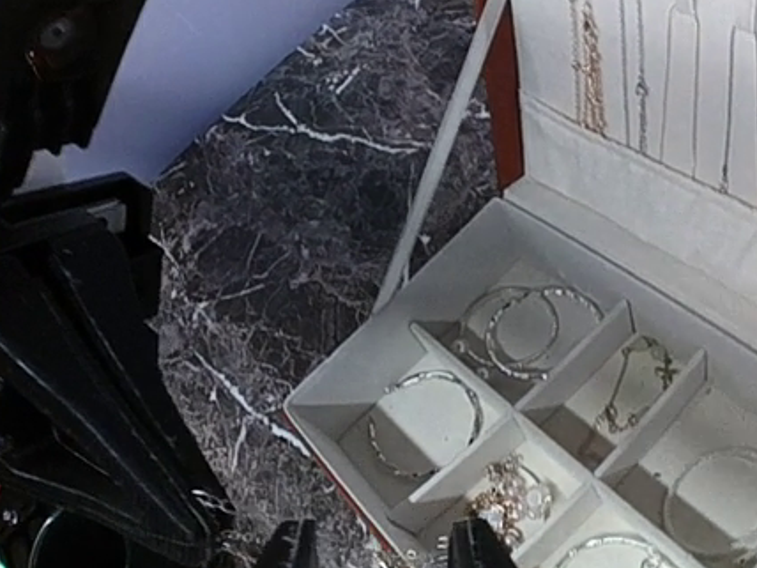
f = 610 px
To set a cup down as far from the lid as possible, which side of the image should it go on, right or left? Left.
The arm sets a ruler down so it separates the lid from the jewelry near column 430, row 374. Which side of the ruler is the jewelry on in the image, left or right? Left.
